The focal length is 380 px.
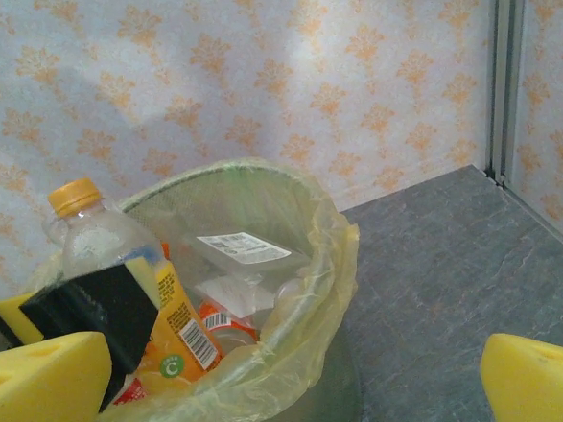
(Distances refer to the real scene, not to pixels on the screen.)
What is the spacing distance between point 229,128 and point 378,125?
246 mm

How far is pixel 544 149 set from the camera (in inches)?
22.53

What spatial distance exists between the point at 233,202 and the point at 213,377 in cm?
23.6

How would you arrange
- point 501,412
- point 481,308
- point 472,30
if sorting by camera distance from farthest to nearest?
point 472,30
point 481,308
point 501,412

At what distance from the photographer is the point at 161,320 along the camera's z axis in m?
0.263

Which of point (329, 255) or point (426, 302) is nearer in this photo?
point (329, 255)

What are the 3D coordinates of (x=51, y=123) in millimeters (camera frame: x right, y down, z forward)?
(-328, -125, 541)

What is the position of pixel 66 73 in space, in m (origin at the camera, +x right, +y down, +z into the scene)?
(-0.287, -0.184, 0.506)

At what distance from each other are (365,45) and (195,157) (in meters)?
0.313

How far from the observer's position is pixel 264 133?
0.602 meters

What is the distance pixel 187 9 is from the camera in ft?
1.586

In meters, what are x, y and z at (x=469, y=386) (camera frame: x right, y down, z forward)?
(0.216, 0.201, 0.421)

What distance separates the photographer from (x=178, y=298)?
277 mm

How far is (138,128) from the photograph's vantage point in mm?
565

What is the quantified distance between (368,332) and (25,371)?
0.490 m

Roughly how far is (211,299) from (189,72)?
333 mm

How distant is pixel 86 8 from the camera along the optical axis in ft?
1.533

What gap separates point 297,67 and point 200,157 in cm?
20.7

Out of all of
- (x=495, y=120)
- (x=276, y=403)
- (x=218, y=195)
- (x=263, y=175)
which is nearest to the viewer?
(x=276, y=403)

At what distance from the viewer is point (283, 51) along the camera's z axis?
0.531 metres

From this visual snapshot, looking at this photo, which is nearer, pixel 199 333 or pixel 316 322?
pixel 316 322

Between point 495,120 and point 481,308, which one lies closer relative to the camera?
point 481,308

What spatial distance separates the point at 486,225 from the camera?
580 millimetres
